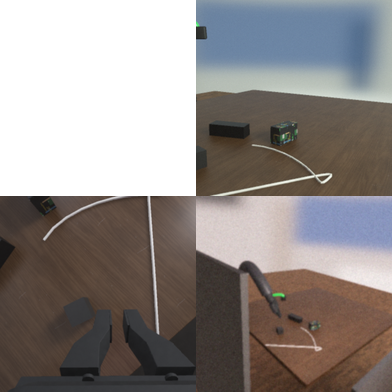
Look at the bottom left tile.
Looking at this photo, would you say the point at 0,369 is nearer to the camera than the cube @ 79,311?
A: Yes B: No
B
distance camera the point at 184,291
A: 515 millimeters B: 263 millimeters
B
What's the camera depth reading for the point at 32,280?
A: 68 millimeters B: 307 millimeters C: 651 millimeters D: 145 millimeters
B
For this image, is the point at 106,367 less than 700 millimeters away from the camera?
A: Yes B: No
A
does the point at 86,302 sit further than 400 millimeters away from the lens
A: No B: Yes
A
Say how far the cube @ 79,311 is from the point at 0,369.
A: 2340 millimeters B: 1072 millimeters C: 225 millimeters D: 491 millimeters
C
